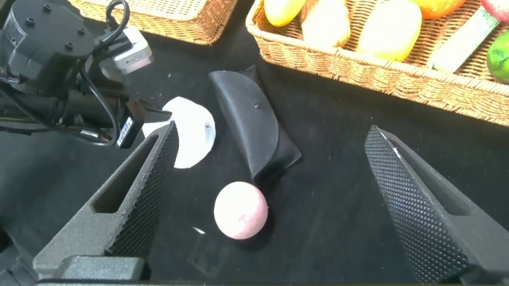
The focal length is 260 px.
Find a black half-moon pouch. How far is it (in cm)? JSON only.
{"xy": [250, 119], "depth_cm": 34.0}
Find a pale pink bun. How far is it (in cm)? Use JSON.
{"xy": [241, 210], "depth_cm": 30.5}
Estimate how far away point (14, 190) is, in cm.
50.3
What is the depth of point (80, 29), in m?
0.23
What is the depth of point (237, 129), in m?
0.34
